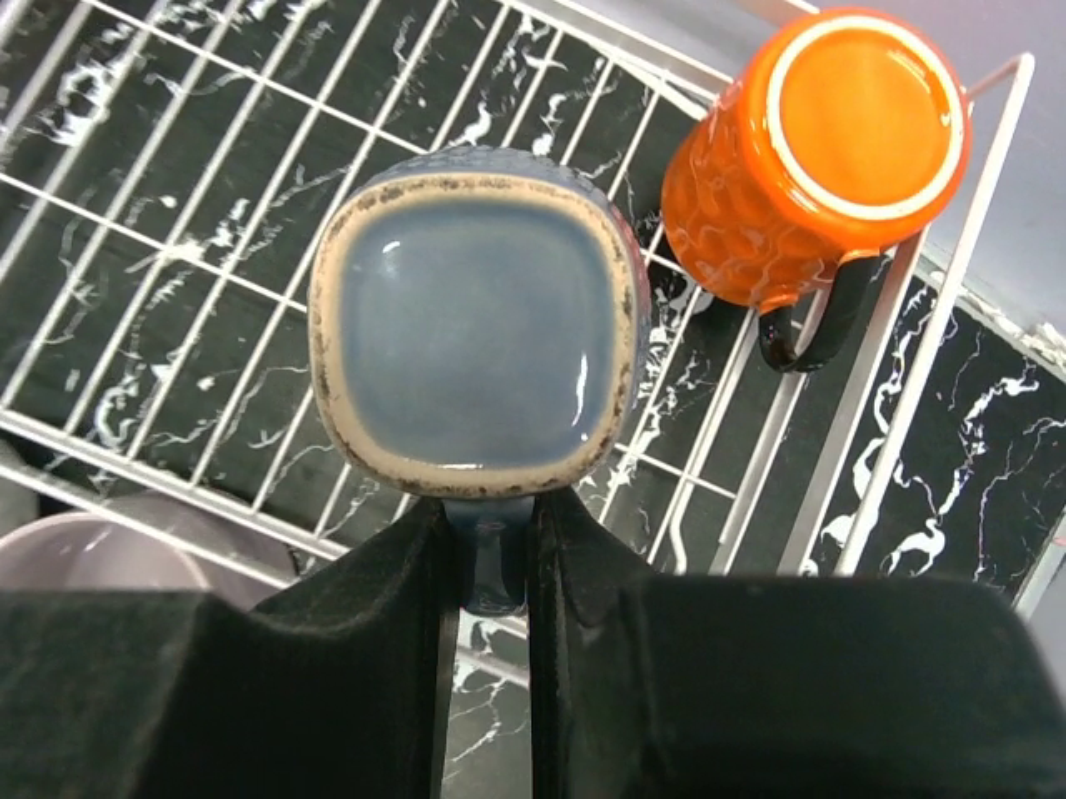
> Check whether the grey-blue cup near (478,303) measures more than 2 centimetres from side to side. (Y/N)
Y
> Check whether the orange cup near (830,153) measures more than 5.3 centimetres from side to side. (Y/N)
Y
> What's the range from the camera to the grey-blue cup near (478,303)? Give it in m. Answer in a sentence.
The camera is separated from the grey-blue cup near (478,303) by 0.087 metres.
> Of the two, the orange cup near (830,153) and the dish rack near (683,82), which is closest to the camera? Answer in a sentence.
The orange cup near (830,153) and the dish rack near (683,82) differ in depth, and the closer of them is the orange cup.
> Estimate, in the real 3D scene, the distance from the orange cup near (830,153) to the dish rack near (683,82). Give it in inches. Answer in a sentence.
Between the orange cup near (830,153) and the dish rack near (683,82), the distance is 6.3 inches.
